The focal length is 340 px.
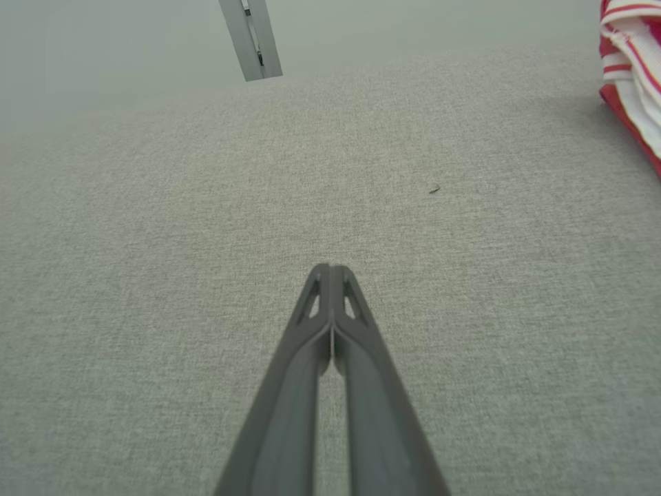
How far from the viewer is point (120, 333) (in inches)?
6.54

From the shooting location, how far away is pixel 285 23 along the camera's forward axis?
0.606 meters

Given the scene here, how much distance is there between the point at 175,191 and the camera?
23.7 cm

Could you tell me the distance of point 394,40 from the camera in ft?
2.038

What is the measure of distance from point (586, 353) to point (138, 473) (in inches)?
7.02

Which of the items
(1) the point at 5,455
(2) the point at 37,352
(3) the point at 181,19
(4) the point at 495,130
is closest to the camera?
(1) the point at 5,455

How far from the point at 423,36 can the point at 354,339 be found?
0.695 meters

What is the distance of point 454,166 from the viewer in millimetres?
209

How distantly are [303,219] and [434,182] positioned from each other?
8.0 centimetres

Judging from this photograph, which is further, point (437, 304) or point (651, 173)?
point (651, 173)

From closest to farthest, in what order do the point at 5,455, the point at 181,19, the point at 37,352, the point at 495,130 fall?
the point at 5,455 → the point at 37,352 → the point at 495,130 → the point at 181,19

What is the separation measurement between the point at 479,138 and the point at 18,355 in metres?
0.297

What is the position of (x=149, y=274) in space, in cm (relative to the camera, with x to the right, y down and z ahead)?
(-10.3, 1.5, 18.8)

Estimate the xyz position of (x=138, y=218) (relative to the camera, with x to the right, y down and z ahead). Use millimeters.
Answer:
(-130, -20, 225)

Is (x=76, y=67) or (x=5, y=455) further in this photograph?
(x=76, y=67)

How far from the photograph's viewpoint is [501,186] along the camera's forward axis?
0.629 ft

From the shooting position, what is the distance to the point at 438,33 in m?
0.613

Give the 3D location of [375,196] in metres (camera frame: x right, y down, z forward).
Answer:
(0.026, -0.030, 0.199)

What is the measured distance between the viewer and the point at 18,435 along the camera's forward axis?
0.143 m

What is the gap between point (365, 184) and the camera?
0.207m

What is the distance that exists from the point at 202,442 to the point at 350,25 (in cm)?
67.9

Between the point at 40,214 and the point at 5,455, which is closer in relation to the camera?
the point at 5,455
